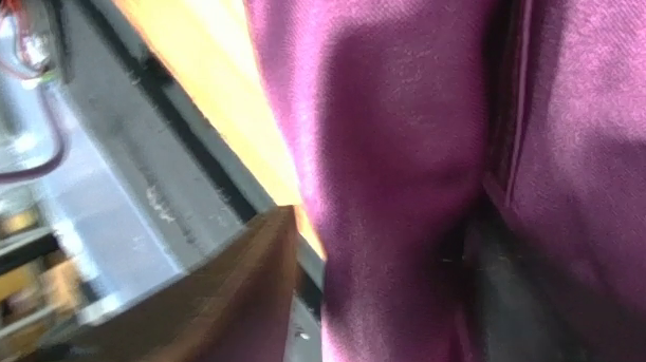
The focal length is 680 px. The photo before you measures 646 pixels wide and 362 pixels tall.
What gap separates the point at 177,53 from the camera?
0.285 meters

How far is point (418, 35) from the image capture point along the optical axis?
0.114 meters

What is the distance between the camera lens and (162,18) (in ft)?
0.926

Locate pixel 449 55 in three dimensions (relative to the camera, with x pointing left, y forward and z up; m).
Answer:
(-0.022, 0.117, 0.022)

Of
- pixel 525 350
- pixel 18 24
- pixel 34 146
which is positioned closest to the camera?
pixel 525 350

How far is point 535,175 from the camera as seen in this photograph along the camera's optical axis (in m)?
0.134

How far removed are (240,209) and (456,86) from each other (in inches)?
7.82

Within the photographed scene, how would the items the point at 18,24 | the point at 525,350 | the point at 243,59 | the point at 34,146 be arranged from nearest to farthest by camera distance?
the point at 525,350
the point at 243,59
the point at 18,24
the point at 34,146

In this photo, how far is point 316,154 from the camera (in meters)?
0.125

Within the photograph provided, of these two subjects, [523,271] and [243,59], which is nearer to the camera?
[523,271]

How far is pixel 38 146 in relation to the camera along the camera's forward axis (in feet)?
2.603

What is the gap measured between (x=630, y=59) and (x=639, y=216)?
29 millimetres

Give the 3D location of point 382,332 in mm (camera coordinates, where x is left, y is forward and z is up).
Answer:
(-12, 137, -30)

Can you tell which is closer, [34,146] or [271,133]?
[271,133]

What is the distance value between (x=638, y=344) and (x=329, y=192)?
6.6 centimetres

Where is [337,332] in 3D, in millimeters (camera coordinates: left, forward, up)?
(-3, 142, -31)

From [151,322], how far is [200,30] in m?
0.183

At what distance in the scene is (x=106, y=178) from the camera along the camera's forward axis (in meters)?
0.500

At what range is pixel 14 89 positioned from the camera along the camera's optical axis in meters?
0.761

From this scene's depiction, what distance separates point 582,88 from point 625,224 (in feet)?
0.087

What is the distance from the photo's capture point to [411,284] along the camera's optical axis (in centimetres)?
13.6

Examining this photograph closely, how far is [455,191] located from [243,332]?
0.052 metres

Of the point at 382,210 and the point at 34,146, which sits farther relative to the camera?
the point at 34,146
